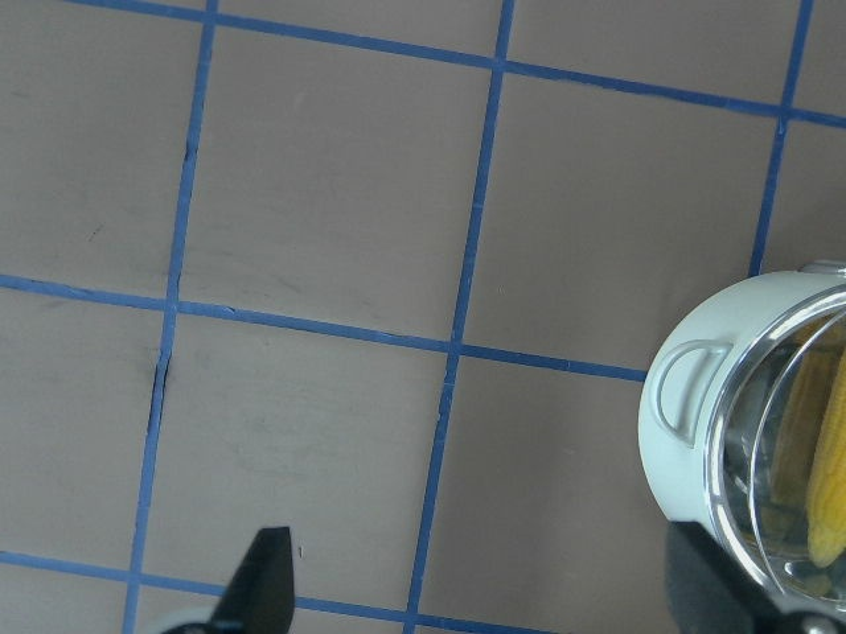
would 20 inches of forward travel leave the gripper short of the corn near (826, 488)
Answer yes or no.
No
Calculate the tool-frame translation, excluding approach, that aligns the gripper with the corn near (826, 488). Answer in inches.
10.9 inches right; 3.7 inches down
